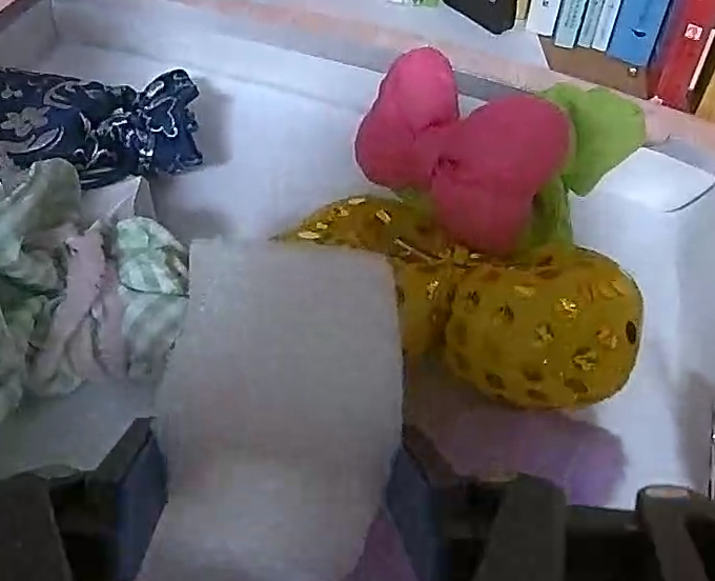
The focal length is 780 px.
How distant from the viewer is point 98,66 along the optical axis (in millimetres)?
313

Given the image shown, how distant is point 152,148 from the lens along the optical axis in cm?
24.9

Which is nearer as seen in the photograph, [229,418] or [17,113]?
[229,418]

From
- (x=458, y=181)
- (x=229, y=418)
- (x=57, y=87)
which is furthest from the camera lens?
(x=57, y=87)

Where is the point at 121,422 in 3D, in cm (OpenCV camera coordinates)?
(-6.5, 3.7, 21.1)

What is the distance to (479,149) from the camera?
0.20 meters

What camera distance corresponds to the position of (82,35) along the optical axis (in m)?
0.32

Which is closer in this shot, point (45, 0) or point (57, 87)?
point (57, 87)

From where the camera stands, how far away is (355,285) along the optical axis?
150 millimetres

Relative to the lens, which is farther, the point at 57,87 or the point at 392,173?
the point at 57,87

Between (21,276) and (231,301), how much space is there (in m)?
0.07

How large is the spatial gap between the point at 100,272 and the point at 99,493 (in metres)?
0.11

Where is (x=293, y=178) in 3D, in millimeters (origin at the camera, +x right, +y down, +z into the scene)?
(-23, -41, 284)

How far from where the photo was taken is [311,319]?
0.466ft

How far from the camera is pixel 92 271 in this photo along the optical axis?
196 millimetres

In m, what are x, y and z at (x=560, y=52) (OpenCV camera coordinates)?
(0.106, -0.120, 0.382)

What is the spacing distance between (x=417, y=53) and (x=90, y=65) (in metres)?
0.16

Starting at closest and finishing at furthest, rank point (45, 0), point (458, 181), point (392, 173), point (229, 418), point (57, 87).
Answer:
point (229, 418) → point (458, 181) → point (392, 173) → point (57, 87) → point (45, 0)

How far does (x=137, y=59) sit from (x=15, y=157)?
0.11 metres

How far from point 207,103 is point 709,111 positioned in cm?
23.8

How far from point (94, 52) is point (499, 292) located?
22.2 centimetres

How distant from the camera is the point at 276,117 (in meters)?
0.30

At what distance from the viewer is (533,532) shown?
0.271 ft
